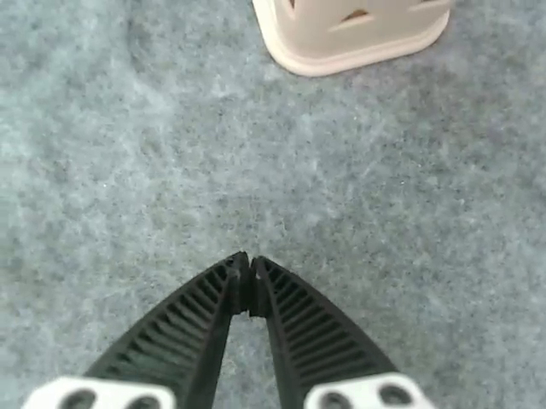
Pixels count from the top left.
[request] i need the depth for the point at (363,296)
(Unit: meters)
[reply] 0.137 m
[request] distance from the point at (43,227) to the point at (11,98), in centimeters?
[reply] 4.8 cm
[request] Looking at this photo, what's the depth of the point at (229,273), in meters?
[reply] 0.115 m
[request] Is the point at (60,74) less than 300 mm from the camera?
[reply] yes
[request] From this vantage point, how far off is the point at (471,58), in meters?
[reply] 0.149 m
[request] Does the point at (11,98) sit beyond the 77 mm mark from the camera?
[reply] yes
